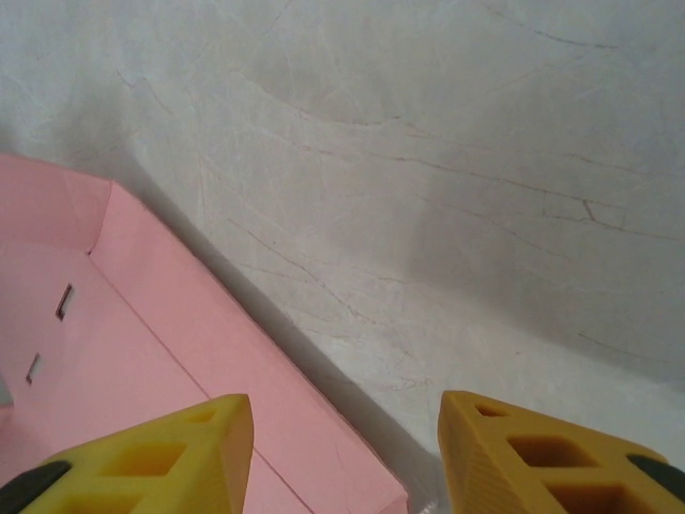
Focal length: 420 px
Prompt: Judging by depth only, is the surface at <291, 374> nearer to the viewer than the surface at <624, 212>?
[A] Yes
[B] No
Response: B

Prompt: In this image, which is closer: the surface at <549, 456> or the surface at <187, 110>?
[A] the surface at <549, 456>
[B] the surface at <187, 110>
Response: A

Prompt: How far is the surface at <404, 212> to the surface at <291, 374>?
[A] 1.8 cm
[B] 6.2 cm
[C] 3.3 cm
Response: B

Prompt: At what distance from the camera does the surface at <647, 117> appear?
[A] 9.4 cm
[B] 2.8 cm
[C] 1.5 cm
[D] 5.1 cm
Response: A

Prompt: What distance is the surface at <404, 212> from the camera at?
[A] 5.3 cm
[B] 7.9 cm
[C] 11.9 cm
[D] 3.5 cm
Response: C

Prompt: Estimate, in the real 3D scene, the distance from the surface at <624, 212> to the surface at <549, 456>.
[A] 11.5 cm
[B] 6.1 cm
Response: B

